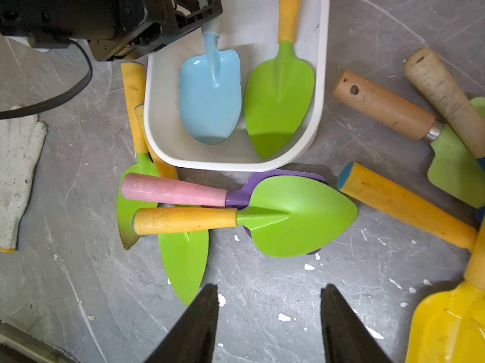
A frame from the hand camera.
- Along the image's horizontal, which way should someone push the green shovel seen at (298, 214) to move it toward the pink handle seen at (141, 187), right or left?
- Left
- If you slide a sheet of paper up over the printed photo from its bottom edge, which of the yellow handle seen at (287, 9) or the green shovel gets hidden first?
- The green shovel
- Taking image rows numbered from the bottom, is the row of the yellow handle seen at (287, 9) minus the row of the green shovel positive or negative?
- Positive
- If the image were mirrored left-to-right, which side would the pink handle seen at (141, 187) be on relative to the green shovel, left or right?
- Right
